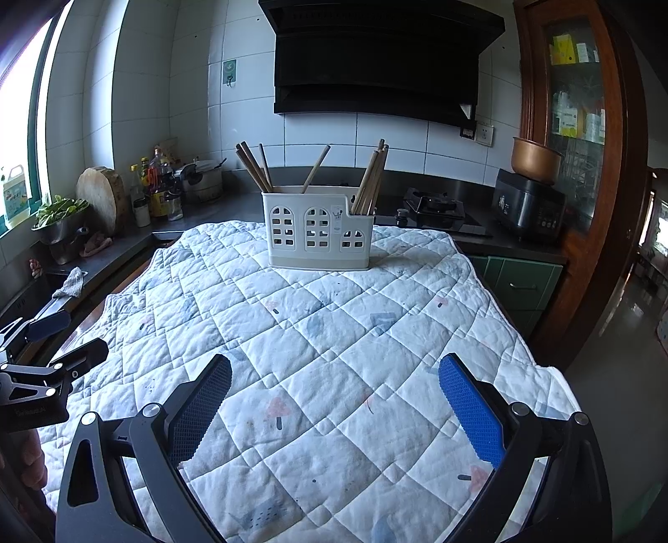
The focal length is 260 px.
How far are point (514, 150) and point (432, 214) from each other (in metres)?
0.47

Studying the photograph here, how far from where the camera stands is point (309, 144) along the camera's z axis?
1.05 m

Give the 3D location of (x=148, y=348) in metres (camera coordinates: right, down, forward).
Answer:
(-0.256, 0.090, 0.282)

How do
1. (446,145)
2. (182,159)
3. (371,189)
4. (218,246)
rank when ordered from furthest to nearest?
(182,159), (446,145), (218,246), (371,189)

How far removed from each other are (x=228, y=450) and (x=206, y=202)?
3.501 ft

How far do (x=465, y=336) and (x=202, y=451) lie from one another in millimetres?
357

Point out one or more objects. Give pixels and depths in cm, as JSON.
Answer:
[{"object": "shared holder", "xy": [319, 230], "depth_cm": 43.5}]

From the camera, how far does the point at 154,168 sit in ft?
2.51

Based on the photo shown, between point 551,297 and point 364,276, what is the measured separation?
90.5 centimetres

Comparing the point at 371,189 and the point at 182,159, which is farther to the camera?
the point at 182,159

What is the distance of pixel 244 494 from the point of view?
15.2 cm

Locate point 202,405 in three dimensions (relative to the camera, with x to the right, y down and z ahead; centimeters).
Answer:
(-4.6, 4.2, 7.5)

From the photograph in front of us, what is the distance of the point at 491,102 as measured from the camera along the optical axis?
2.738 feet

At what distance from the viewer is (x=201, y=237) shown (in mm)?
609

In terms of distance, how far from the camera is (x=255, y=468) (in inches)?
6.88

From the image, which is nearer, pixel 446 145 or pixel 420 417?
pixel 420 417

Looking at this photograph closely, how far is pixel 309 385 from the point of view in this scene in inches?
10.27

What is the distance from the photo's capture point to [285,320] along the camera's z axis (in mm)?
355
